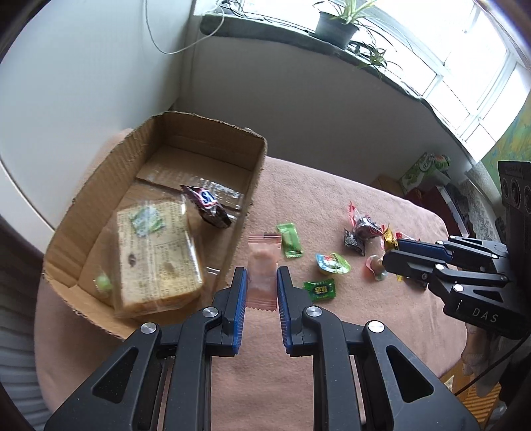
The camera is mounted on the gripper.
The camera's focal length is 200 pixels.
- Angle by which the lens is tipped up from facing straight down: 37°
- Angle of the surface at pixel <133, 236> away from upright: 86°
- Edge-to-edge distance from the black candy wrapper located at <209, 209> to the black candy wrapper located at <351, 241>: 0.156 m
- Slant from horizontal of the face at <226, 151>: 82°
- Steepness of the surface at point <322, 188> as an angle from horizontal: 0°
